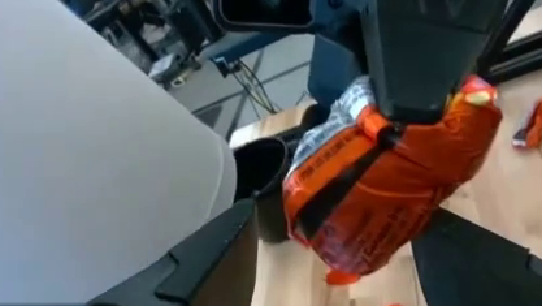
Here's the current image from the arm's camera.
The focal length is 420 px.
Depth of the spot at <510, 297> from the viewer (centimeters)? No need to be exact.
6
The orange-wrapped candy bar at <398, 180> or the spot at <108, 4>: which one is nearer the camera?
orange-wrapped candy bar at <398, 180>
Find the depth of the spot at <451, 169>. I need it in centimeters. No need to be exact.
9
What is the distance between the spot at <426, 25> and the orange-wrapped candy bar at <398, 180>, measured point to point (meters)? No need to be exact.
0.04
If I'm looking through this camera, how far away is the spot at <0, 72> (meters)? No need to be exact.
0.23
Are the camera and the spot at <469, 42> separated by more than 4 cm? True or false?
true
